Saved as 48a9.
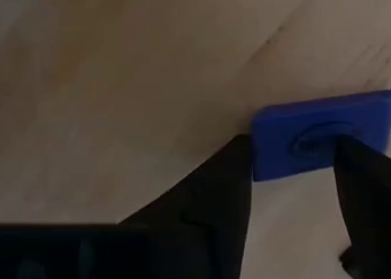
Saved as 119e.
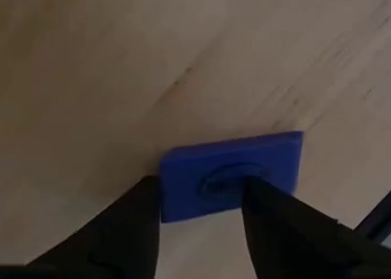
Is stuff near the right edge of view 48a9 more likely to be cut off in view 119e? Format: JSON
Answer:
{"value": "no"}
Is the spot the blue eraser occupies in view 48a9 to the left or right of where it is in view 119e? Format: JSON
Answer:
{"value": "right"}
